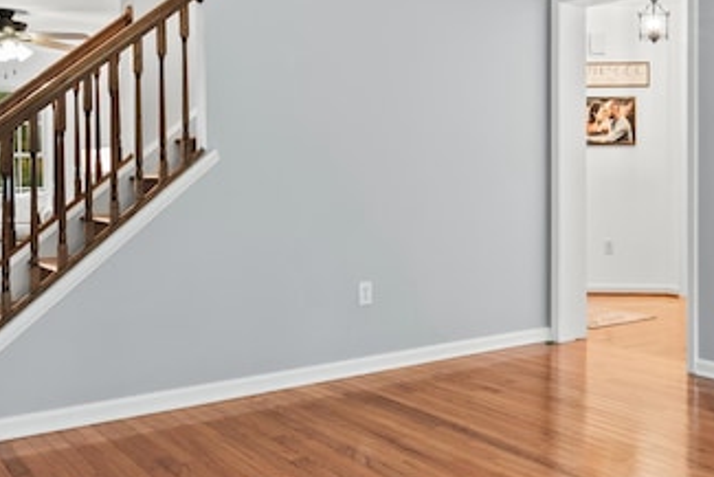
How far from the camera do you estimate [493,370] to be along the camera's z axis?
177 inches

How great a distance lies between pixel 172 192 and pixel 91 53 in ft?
2.35

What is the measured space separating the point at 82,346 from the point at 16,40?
4.31 meters

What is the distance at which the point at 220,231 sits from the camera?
3.90 meters

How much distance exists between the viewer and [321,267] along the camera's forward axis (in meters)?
4.27

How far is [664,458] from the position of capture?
3099 millimetres

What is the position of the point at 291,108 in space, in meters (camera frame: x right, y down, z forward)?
(-0.34, -0.66, 4.13)

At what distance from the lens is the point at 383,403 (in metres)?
3.85

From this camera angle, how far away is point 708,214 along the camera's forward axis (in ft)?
14.4

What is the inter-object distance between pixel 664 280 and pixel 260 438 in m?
5.20

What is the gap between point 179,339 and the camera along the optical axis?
377 centimetres

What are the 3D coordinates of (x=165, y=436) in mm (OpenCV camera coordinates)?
(-787, 813, 3331)

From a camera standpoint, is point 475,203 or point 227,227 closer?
point 227,227

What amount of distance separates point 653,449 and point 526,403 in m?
0.73

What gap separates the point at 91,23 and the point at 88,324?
5685mm

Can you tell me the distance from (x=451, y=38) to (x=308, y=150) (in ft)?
3.97

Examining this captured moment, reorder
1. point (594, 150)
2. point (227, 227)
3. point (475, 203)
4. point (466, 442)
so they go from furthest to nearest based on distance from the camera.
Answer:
point (594, 150)
point (475, 203)
point (227, 227)
point (466, 442)

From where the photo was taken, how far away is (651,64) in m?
7.49

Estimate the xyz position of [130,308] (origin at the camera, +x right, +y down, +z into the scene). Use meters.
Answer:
(-1.02, 0.31, 3.62)

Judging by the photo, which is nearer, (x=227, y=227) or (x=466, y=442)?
(x=466, y=442)

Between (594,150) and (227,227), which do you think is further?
(594,150)

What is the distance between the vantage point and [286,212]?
162 inches

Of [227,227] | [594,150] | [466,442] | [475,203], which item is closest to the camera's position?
[466,442]
